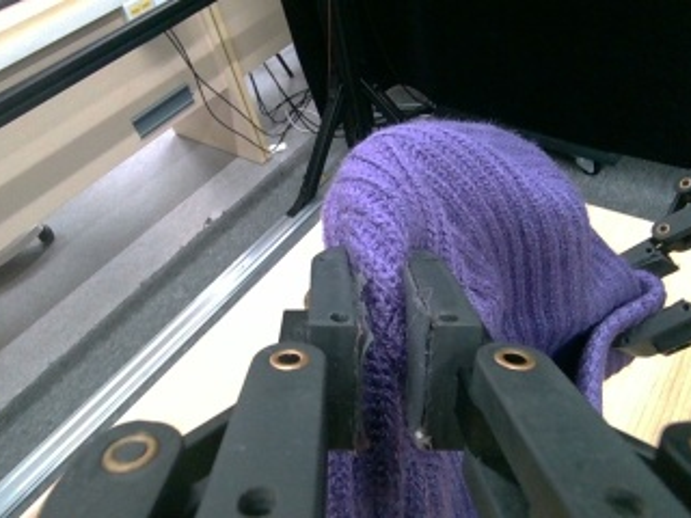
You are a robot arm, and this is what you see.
Which one's further back, the surface at (x=247, y=488) or the surface at (x=89, y=201)?
Answer: the surface at (x=89, y=201)
Estimate depth: the surface at (x=223, y=195). (in meters)
Answer: 1.62 m
Checking: how far is the surface at (x=668, y=352) from my camera right now? (in meters)
Answer: 0.22 m
what is distance between the surface at (x=668, y=352) and the surface at (x=223, y=195)
(in meters)
Answer: 1.54 m
Pick the farther one: the surface at (x=117, y=42) or the surface at (x=171, y=232).
Answer: the surface at (x=171, y=232)
From this vantage point, how far off is the surface at (x=344, y=150)? (in meters)
Answer: 1.69 m
